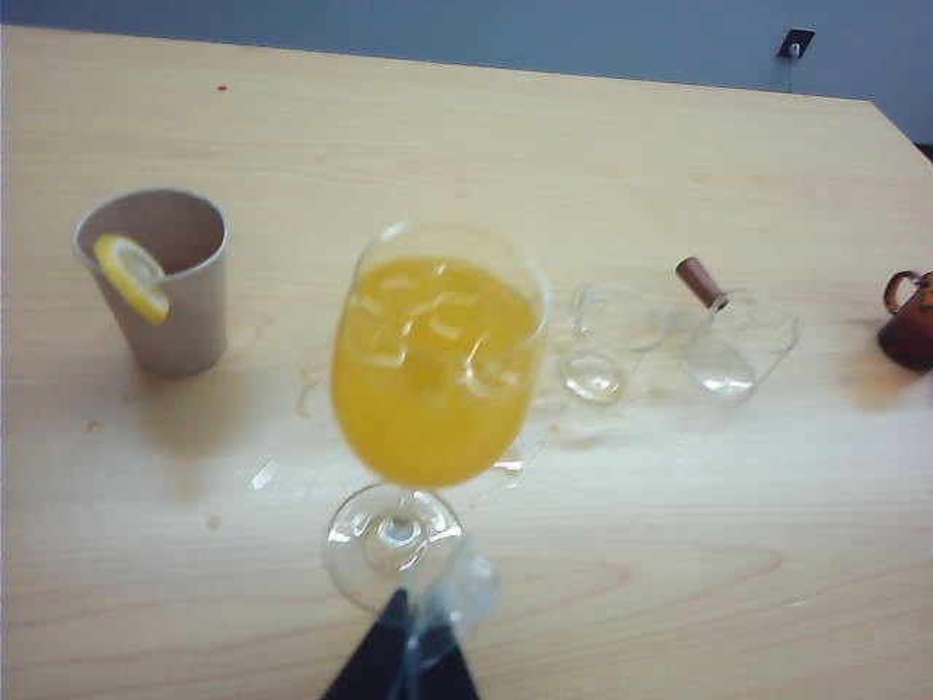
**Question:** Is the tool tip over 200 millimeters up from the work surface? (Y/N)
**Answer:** Y

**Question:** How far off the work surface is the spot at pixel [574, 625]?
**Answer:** 0 millimeters

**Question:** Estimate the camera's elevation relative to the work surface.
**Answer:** 344 millimeters

